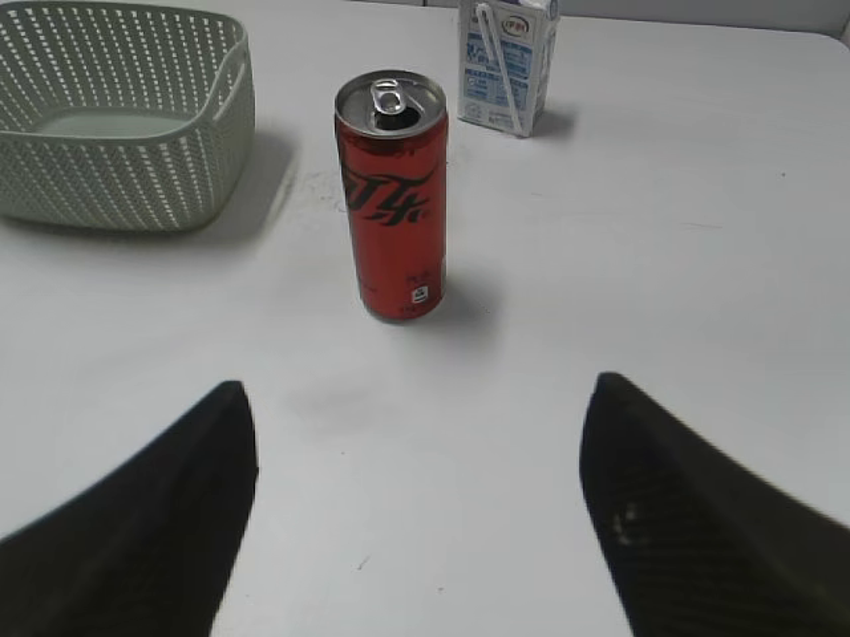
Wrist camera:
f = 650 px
pointing at the carton located at (506,64): required horizontal and vertical move
a. left 0.073 meters / down 0.027 meters
b. right 0.073 meters / up 0.027 meters
c. left 0.073 meters / up 0.027 meters
d. right 0.073 meters / down 0.027 meters
b
how much distance between gripper fingers and the cola located at (392,195)
a. 0.235 meters
b. 0.125 meters
a
How much distance separates the camera from the carton located at (506,64)?
a. 0.892 meters
b. 0.280 meters
c. 0.500 meters
d. 1.590 meters
c
